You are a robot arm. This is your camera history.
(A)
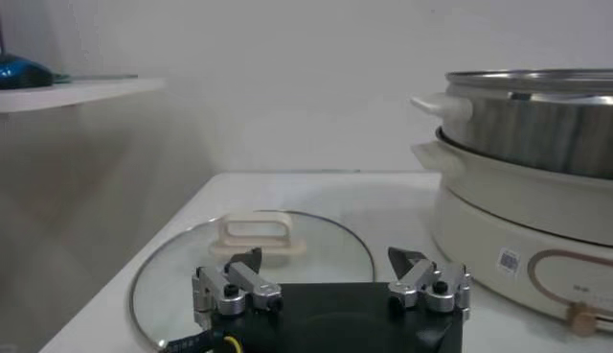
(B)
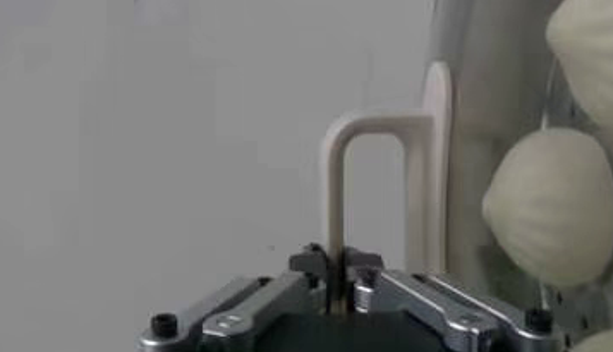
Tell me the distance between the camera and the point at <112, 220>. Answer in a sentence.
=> That's 52.2 cm.
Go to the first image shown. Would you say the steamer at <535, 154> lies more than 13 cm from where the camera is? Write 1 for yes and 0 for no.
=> 1
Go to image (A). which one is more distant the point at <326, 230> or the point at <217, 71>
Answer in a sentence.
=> The point at <217, 71> is farther.
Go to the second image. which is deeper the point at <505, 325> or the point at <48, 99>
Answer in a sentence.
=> The point at <48, 99> is deeper.
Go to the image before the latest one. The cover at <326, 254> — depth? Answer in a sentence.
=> It's 40.1 cm away.
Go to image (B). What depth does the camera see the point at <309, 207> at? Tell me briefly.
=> 52.9 cm from the camera.
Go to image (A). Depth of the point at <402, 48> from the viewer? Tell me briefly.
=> 61.6 cm.
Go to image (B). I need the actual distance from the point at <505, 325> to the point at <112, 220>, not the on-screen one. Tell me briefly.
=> About 42.7 cm.
